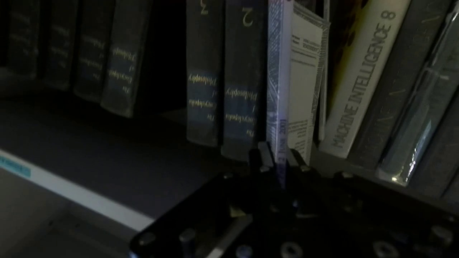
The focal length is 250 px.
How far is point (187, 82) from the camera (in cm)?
28.7
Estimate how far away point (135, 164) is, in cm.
34.0
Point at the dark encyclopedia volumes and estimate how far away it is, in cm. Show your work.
Position in the image: (204, 72)
Edge pixels: (186, 73), (221, 73)
Apparent size = 221 − 186 = 35 px
Real size ≈ 4.1 cm
Depth = focal length × real size ÷ apparent size = 250 × 4.1 ÷ 35 = 29.3 cm
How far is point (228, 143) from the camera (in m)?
0.285
